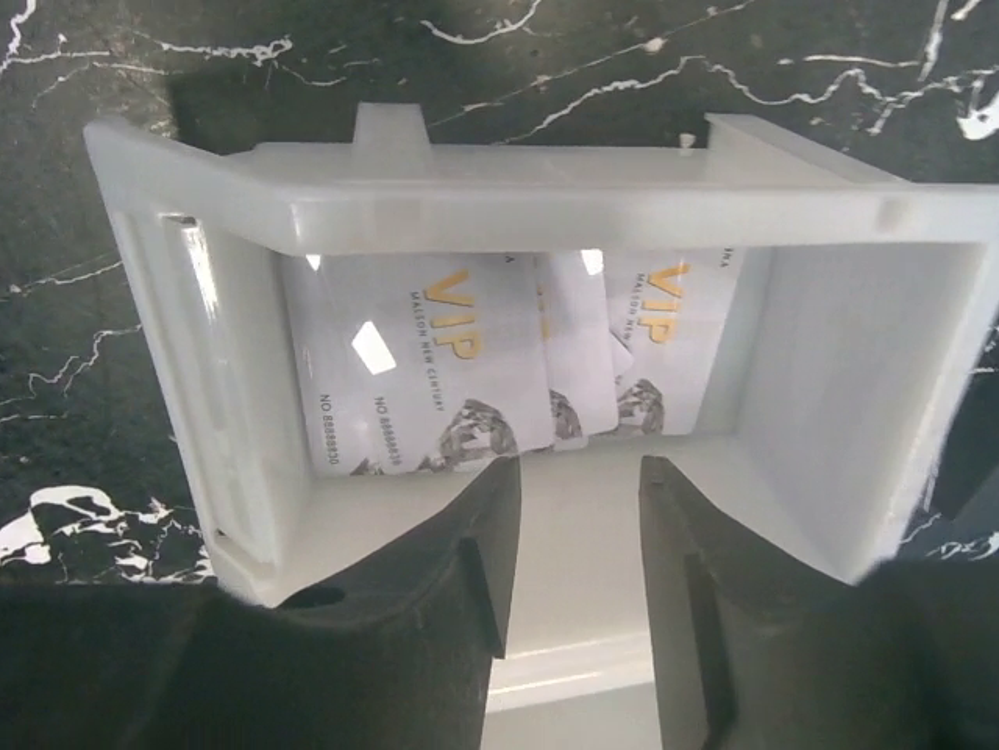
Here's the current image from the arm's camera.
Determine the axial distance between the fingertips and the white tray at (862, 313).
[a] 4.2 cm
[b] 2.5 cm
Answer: a
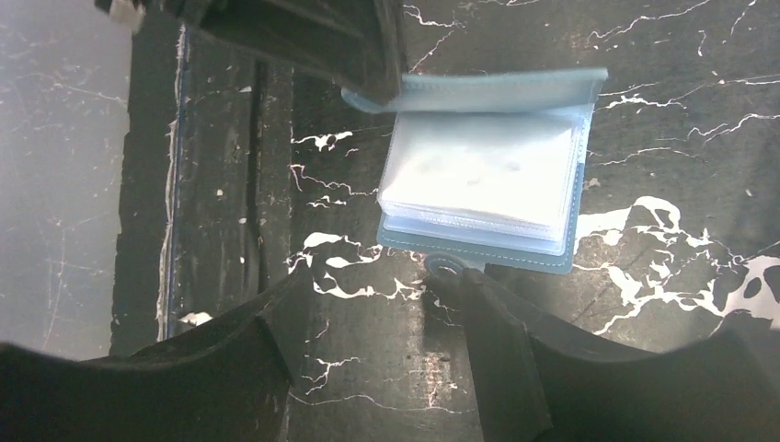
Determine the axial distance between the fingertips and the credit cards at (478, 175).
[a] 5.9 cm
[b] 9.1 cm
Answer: a
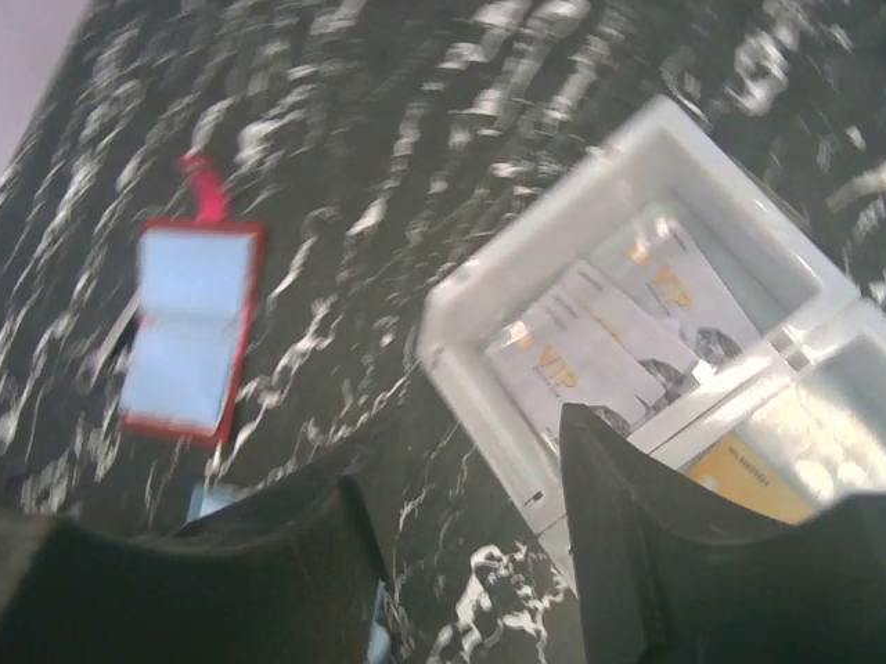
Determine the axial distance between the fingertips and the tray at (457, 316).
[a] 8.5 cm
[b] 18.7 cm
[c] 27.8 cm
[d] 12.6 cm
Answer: d
